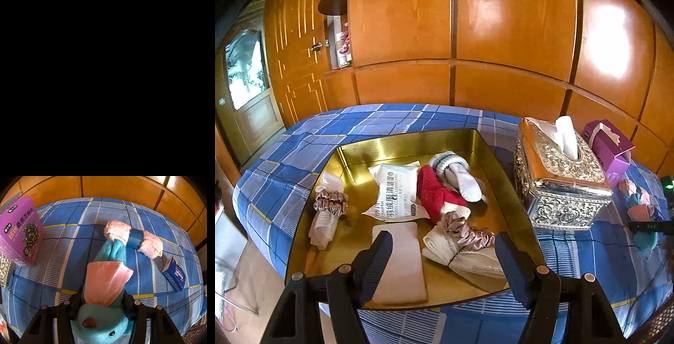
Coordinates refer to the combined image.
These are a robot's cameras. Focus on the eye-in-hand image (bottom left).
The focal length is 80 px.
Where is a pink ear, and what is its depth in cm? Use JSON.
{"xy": [104, 282], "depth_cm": 8.7}
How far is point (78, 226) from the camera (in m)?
0.172
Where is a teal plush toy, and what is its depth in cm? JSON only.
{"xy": [102, 322], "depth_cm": 6.3}
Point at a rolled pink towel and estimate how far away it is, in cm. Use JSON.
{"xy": [133, 239], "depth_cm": 13.5}
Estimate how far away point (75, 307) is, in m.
0.071
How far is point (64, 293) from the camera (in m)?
0.114
